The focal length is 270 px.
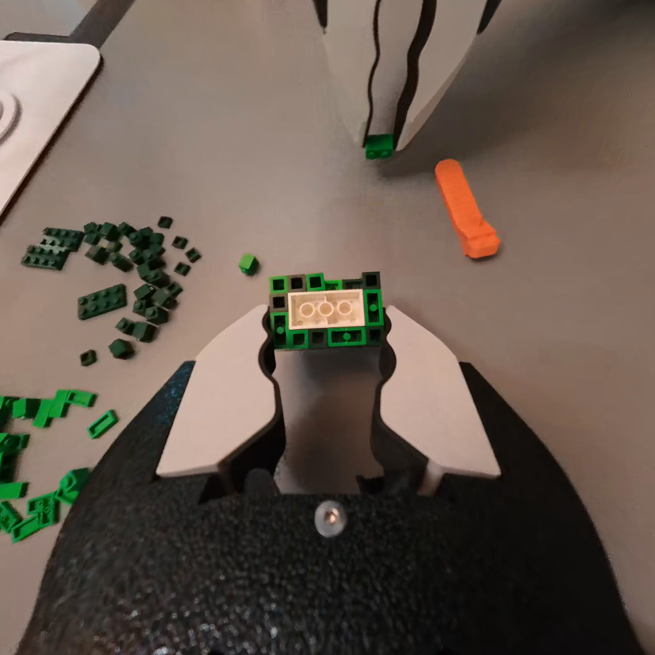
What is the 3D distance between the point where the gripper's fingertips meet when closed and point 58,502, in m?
0.183

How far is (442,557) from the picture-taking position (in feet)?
0.148

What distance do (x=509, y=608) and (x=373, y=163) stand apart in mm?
219

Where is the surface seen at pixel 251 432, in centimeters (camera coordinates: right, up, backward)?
(-1.9, -2.6, -6.9)

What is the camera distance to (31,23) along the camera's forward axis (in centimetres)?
29.8

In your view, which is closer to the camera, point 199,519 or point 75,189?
point 199,519

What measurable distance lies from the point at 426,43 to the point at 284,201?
0.109m

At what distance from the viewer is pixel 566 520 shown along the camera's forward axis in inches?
2.09

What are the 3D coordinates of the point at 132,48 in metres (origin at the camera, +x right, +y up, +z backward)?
(-0.187, 0.268, -0.264)

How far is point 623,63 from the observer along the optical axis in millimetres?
191

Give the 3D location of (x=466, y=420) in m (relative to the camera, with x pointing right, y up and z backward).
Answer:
(0.036, -0.024, -0.072)

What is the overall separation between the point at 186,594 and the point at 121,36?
1.444 ft

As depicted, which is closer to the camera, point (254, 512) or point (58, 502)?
point (254, 512)

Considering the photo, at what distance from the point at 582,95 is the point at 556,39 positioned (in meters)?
0.058

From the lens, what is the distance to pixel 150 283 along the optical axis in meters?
0.178

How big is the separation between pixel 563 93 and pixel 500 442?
257 mm

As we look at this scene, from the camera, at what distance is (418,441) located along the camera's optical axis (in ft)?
0.220

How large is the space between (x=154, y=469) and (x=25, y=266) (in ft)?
0.807

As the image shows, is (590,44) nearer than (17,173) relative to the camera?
Yes

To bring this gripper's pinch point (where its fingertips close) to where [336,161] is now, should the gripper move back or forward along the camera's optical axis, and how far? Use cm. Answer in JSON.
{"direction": "forward", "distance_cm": 5.4}

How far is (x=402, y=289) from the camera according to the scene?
0.165 meters

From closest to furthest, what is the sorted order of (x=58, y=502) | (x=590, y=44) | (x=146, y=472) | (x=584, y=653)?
(x=584, y=653)
(x=146, y=472)
(x=58, y=502)
(x=590, y=44)

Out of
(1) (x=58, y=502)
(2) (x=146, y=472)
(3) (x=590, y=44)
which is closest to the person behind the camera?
(2) (x=146, y=472)

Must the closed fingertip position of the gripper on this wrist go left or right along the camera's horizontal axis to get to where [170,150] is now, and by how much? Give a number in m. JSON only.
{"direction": "left", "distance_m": 0.126}

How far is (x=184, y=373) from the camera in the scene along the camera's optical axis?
0.284ft

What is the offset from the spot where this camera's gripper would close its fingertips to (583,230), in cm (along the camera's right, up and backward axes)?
(15.0, 4.8, -1.8)

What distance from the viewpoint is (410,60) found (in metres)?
0.137
